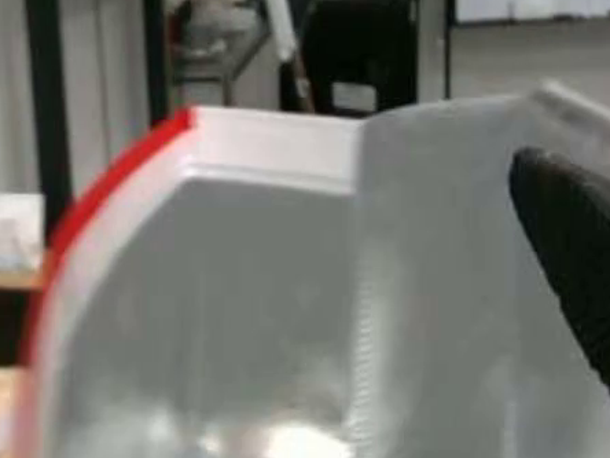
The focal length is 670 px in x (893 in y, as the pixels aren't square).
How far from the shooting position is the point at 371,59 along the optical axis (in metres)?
2.68

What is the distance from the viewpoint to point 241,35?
6.804 feet

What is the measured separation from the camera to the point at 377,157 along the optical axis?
13.38 inches

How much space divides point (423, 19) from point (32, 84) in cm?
198.8

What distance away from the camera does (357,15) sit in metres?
2.63

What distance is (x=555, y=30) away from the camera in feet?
8.81

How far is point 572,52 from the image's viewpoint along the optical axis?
2.71m

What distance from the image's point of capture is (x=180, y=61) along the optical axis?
1.77m

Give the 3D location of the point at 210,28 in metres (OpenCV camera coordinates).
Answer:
(-0.280, -0.445, 1.936)

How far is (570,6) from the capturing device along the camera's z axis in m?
2.39

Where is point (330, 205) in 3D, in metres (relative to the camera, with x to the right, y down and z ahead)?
(0.011, -0.009, 0.342)

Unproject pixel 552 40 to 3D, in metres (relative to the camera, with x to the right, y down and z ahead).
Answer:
(0.923, -0.544, 2.697)

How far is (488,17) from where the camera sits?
2407 mm
